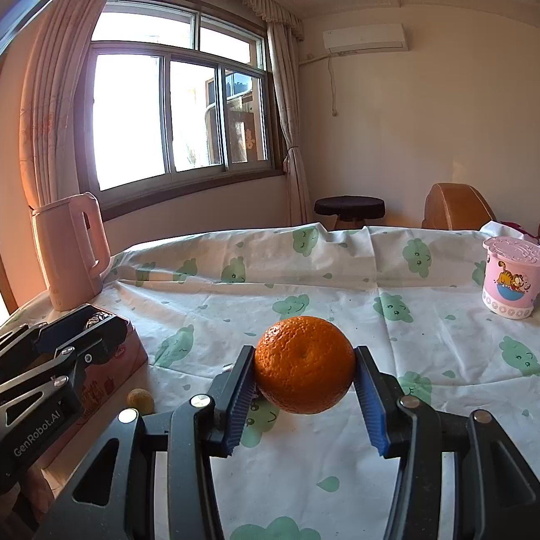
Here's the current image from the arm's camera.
closer to camera: the pink cartoon cup near (518, 265) or the orange near (305, 359)?
a. the orange b. the pink cartoon cup
Answer: a
How much is the width of the orange near (305, 359)?
a. 4.3 cm b. 2.7 cm
Answer: a
How far off is the orange near (305, 359) from the pink cartoon cup near (518, 265)?
a. 28.3 cm b. 93.0 cm c. 51.3 cm
Answer: a
